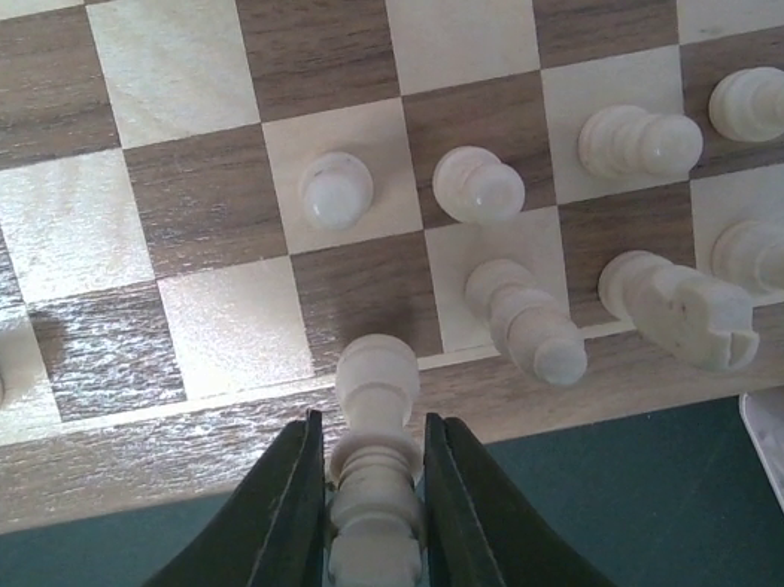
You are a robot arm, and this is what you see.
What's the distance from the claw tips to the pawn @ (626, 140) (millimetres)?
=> About 74 millimeters.
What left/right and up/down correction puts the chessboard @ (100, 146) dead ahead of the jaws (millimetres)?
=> 59 millimeters to the left, then 36 millimeters up.
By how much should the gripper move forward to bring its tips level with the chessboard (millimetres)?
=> About 49 millimeters.
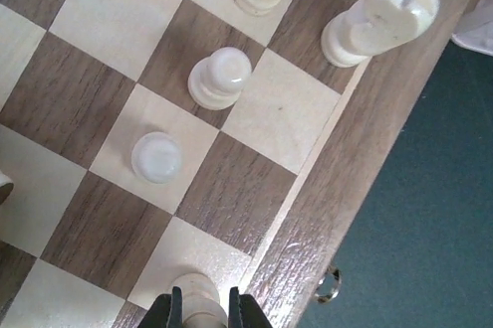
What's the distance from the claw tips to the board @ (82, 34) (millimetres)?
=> About 87 millimeters.
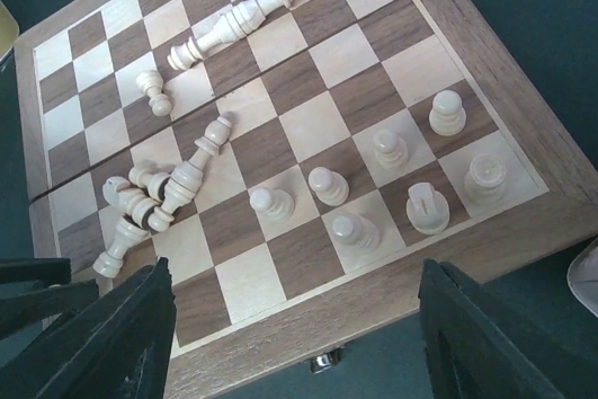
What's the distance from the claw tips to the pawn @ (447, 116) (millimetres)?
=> About 123 millimeters.
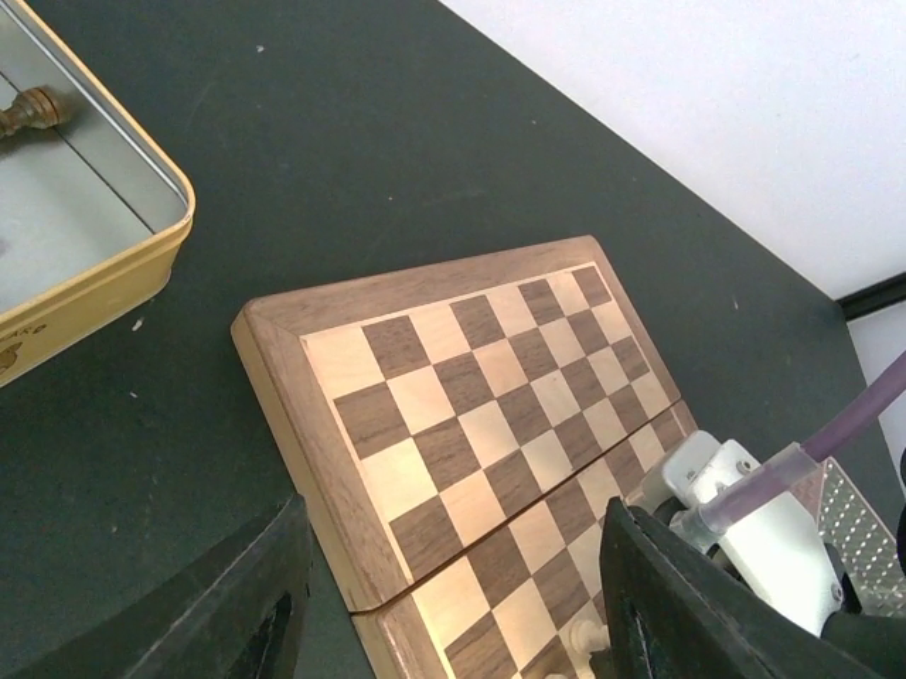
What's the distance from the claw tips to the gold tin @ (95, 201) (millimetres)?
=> About 242 millimeters.
